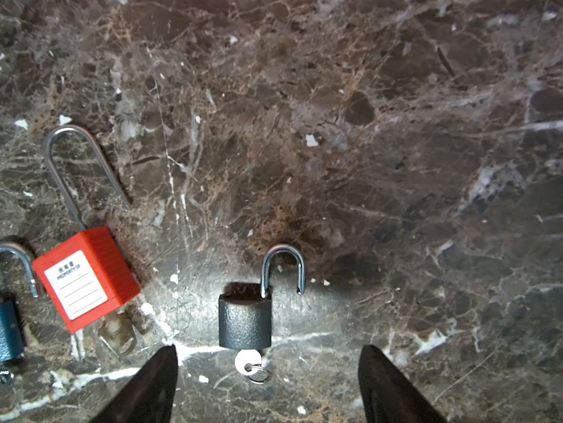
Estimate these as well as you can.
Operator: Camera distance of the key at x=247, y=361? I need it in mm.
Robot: 156 mm
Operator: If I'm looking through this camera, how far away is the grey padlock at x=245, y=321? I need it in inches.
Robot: 5.6 in
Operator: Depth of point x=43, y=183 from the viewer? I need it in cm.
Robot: 14.7 cm
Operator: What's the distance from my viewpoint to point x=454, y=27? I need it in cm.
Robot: 13.8 cm
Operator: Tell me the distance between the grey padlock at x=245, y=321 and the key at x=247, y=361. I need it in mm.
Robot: 34 mm
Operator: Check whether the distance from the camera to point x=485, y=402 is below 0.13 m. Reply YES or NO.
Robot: NO
